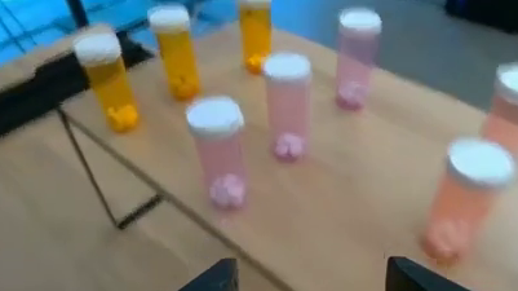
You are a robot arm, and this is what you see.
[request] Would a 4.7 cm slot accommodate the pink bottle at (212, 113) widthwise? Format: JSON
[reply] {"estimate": true}
